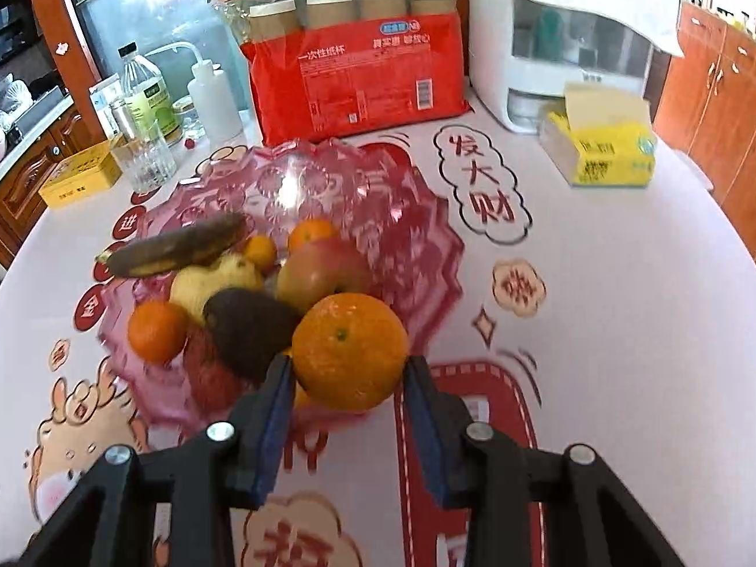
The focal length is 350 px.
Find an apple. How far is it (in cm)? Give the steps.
Position in the image: (320, 269)
Edge pixels: (276, 288), (365, 258)
Size in pixels = √((365 − 276)² + (288 − 258)²) = 94 px
Real size ≈ 6.4 cm
Distance = focal length × real size / size in pixels = 350 × 6.4 / 94 = 23.8 cm
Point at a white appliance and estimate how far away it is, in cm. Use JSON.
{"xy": [564, 8], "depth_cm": 24.6}
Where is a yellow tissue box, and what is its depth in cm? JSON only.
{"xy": [602, 144], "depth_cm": 30.8}
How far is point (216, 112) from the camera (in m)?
0.464
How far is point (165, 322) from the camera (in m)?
0.209
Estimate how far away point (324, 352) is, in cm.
10.6
